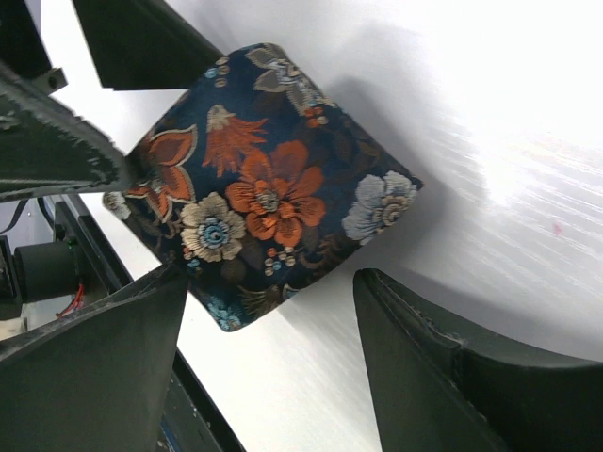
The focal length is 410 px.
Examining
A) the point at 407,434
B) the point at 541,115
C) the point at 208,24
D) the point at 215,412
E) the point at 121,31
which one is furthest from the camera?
the point at 215,412

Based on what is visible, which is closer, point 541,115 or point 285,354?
point 541,115

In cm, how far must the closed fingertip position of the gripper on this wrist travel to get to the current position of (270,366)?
9.4

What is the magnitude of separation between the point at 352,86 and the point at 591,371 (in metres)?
0.138

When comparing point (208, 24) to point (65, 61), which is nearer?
point (208, 24)

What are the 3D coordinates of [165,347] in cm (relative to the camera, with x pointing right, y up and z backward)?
(-4.1, -3.6, -12.0)

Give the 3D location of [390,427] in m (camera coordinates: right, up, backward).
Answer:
(0.023, -0.053, -0.108)

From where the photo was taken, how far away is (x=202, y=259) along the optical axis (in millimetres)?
128

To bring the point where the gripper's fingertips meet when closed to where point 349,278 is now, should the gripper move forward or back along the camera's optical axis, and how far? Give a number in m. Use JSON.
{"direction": "forward", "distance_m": 0.026}

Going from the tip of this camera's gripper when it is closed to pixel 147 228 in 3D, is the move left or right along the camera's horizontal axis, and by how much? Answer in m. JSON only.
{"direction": "left", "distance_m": 0.039}

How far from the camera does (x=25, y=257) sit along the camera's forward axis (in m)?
0.402

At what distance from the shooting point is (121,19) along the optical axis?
7.41 inches

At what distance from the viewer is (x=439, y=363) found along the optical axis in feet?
0.253

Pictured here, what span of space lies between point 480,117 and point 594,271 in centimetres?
5.4

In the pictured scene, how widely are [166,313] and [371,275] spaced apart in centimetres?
6.5

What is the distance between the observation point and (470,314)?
0.453 ft

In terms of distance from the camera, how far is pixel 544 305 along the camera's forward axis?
4.82 inches

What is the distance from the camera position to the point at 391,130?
15.2cm

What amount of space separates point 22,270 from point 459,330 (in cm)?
44.5

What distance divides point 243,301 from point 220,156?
0.046 metres

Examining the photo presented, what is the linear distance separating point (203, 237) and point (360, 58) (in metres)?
0.092

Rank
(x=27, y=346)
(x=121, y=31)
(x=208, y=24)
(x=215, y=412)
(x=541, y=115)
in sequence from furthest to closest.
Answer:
(x=215, y=412), (x=208, y=24), (x=121, y=31), (x=541, y=115), (x=27, y=346)

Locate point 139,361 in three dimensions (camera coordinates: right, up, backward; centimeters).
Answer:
(-4.0, -3.3, -9.8)

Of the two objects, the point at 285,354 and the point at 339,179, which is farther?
the point at 285,354

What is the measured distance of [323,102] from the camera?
128mm

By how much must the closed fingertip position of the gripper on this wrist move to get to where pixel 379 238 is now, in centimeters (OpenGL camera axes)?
(4.2, 1.3, -1.2)

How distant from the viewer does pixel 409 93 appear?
0.145 meters
